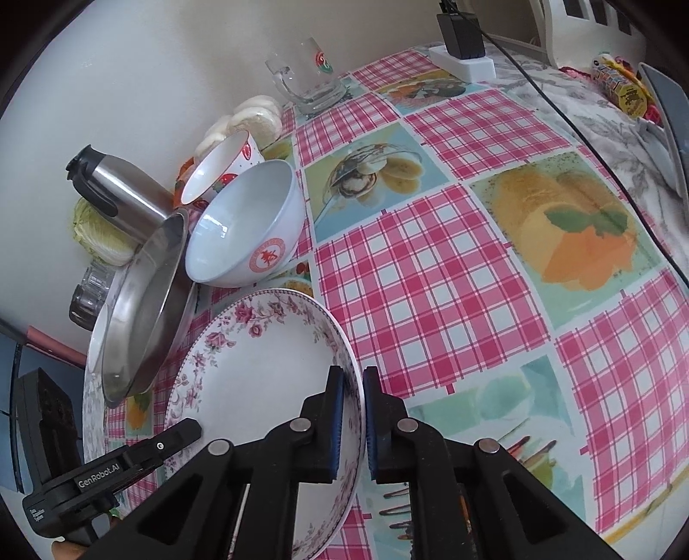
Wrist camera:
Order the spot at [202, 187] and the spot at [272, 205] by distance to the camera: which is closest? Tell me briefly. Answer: The spot at [272, 205] is nearer.
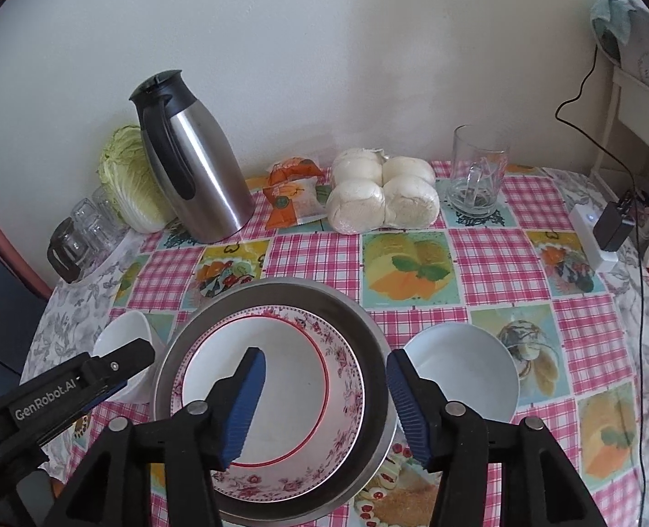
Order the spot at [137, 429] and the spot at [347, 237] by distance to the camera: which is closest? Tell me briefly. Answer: The spot at [137, 429] is nearer.
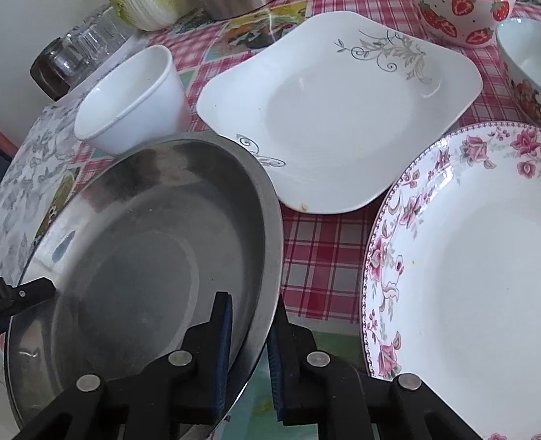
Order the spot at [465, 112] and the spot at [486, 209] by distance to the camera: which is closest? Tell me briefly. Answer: The spot at [486, 209] is nearer.
